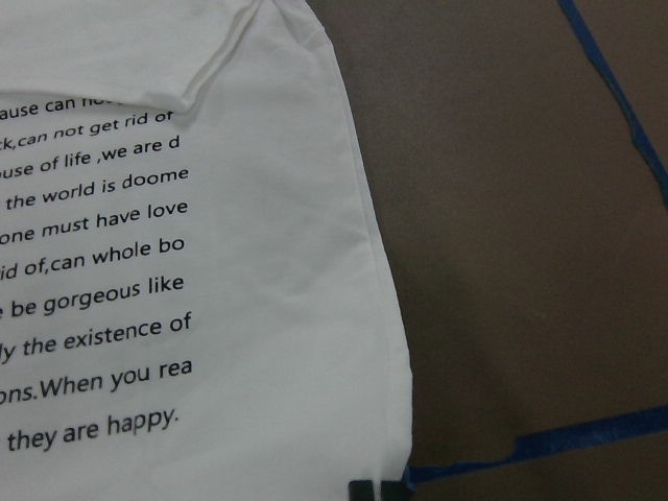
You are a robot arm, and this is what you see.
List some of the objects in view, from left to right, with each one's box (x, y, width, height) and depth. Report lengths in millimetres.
- white t-shirt: [0, 0, 411, 501], 250 mm
- blue tape: [404, 406, 264, 85], 218 mm

